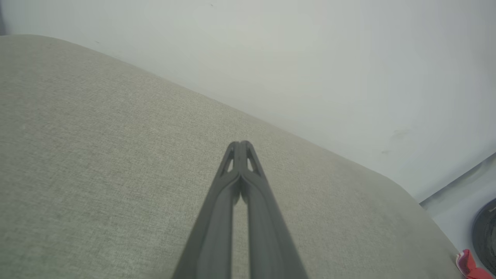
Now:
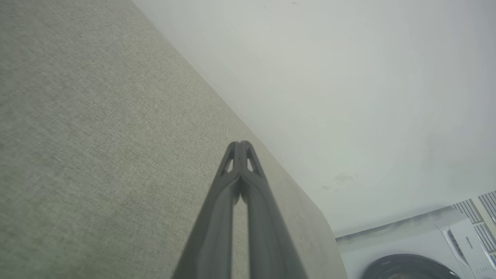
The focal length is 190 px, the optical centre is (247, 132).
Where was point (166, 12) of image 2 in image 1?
[162, 59]
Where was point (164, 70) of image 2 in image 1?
[172, 107]
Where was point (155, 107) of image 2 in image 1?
[172, 141]
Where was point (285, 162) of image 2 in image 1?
[328, 142]
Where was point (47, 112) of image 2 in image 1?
[85, 178]
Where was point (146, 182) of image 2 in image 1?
[182, 207]
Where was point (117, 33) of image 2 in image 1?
[123, 95]
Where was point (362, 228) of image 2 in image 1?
[448, 180]
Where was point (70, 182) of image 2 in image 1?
[117, 227]
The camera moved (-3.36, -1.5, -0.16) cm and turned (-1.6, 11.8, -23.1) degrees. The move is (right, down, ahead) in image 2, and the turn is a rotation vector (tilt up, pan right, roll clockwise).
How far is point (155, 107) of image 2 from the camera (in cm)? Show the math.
In image 1: (172, 141)
Lens distortion: small
Corrected for the turn = (172, 141) rotated by (1.6, -11.8, 23.1) degrees = (127, 95)
Shift in x = 127 − 155 = -28 px
Pixels from centre = 127 − 247 = -120 px
Depth = (focal length × move right − pixels from centre × move ahead) / shift = (190 × (-3.36) − (-120) × (-0.16)) / (-28) = (-638.4 − 19.2) / (-28) = -657.6 / (-28) = 23.5 cm
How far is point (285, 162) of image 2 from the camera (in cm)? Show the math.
In image 1: (328, 142)
Lens distortion: small
Corrected for the turn = (328, 142) rotated by (1.6, -11.8, 23.1) degrees = (277, 158)
Shift in x = 277 − 285 = -8 px, too small to triangulate
Depth ≈ 78.9 cm
